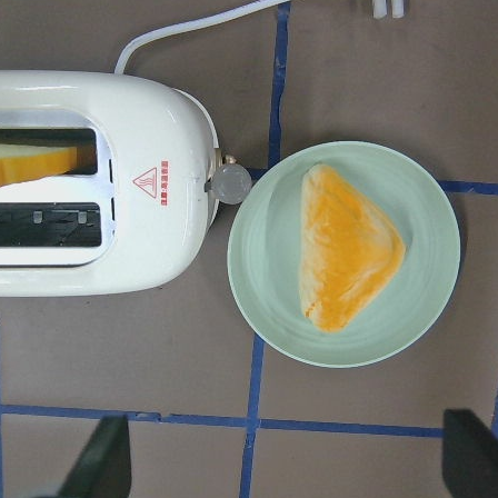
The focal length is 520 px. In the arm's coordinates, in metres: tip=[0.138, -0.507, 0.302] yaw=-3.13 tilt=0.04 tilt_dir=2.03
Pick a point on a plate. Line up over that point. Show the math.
Plate: pixel (266, 242)
Where the gripper would land: (255, 257)
Offset right in the image ≈ 0.010 m
Offset up in the image ≈ 0.013 m
Image right, in the arm's axes = (cos(yaw), sin(yaw)) = (cos(-3.13), sin(-3.13)) = (-1.000, -0.012)
Image up, in the arm's axes = (-sin(yaw), cos(yaw)) = (0.012, -1.000)
Move = offset right × image right + offset up × image up = 0.010 × (-1.000, -0.012) + 0.013 × (0.012, -1.000) = (-0.010, -0.013) m
Goal = tip + move = (0.138, -0.507) + (-0.010, -0.013) = (0.128, -0.520) m
Length of the move = √((-0.010)² + (-0.013)²) = 0.016 m
Already lined up (within 0.02 m)? 0.016 < 0.02, so yes
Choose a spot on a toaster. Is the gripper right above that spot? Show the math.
Toaster: pixel (120, 225)
Where the gripper would land: (255, 257)
Offset right in the image ≈ -0.080 m
Offset up in the image ≈ 0.048 m
Image right, in the arm's axes = (cos(yaw), sin(yaw)) = (cos(-3.13), sin(-3.13)) = (-1.000, -0.012)
Image up, in the arm's axes = (-sin(yaw), cos(yaw)) = (0.012, -1.000)
Move = offset right × image right + offset up × image up = -0.080 × (-1.000, -0.012) + 0.048 × (0.012, -1.000) = (0.081, -0.047) m
Goal = tip + move = (0.138, -0.507) + (0.081, -0.047) = (0.219, -0.554) m
Length of the move = √(0.081² + (-0.047)²) = 0.094 m
Lined up (within 0.02 m)? 0.094 ≥ 0.02, so no
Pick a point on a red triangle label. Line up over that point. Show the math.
Red triangle label: pixel (147, 181)
Where the gripper would land: (255, 257)
Offset right in the image ≈ -0.063 m
Offset up in the image ≈ 0.072 m
Image right, in the arm's axes = (cos(yaw), sin(yaw)) = (cos(-3.13), sin(-3.13)) = (-1.000, -0.012)
Image up, in the arm's axes = (-sin(yaw), cos(yaw)) = (0.012, -1.000)
Move = offset right × image right + offset up × image up = -0.063 × (-1.000, -0.012) + 0.072 × (0.012, -1.000) = (0.064, -0.071) m
Goal = tip + move = (0.138, -0.507) + (0.064, -0.071) = (0.202, -0.578) m
Length of the move = √(0.064² + (-0.071)²) = 0.096 m
Already lined up (within 0.02 m)? 0.096 ≥ 0.02, so no
